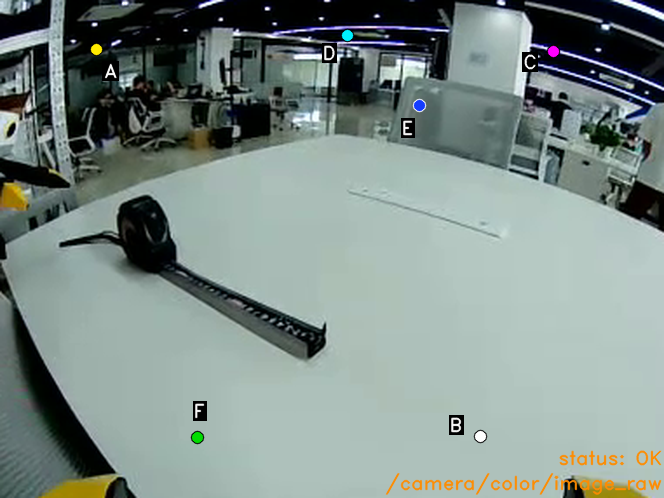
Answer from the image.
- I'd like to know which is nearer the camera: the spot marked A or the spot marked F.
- The spot marked F
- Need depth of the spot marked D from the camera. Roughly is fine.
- ~6.2 metres
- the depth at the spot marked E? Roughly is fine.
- ~1.3 metres
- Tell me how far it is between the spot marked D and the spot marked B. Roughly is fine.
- ~7.4 metres
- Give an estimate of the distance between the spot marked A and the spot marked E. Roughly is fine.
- ~6.4 metres
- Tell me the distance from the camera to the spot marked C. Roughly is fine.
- ~5.2 metres
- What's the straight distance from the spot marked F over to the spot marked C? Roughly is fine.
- ~7.5 metres
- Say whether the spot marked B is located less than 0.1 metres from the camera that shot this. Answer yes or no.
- No
